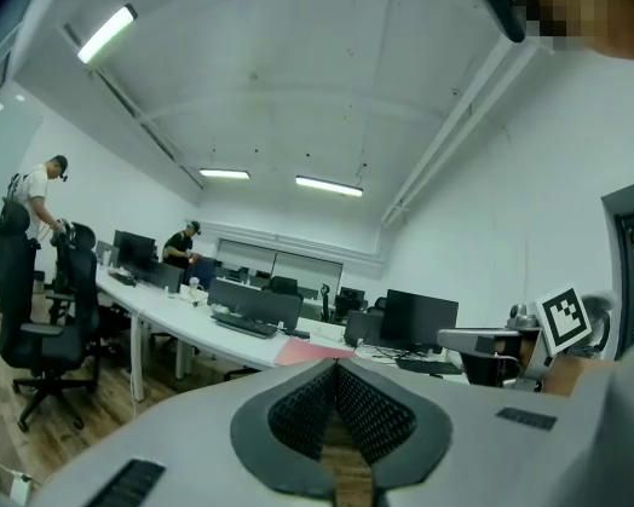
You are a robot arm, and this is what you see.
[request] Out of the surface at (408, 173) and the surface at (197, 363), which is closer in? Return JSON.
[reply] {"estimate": "surface at (197, 363)"}
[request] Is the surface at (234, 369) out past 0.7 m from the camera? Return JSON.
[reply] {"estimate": true}
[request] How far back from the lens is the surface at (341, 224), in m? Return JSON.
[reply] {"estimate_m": 4.24}
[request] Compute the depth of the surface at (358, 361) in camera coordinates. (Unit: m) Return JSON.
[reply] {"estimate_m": 0.10}
